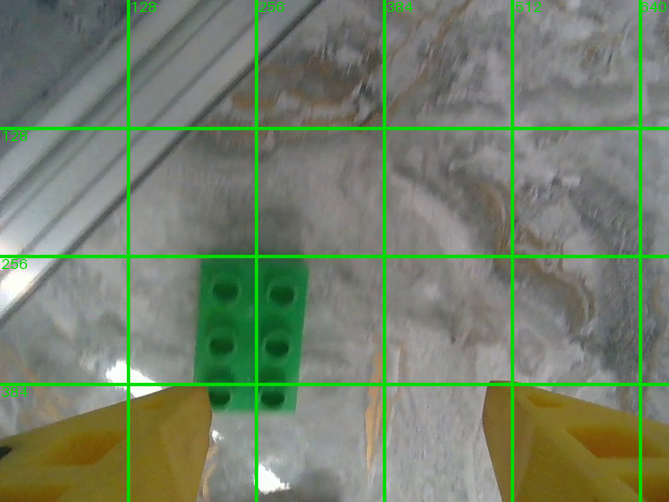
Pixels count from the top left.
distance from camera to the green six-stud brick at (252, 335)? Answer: about 4.9 inches
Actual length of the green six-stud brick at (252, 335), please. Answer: about 2.0 inches
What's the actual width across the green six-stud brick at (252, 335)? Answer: about 1.2 inches
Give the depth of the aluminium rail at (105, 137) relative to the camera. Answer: about 5.2 inches
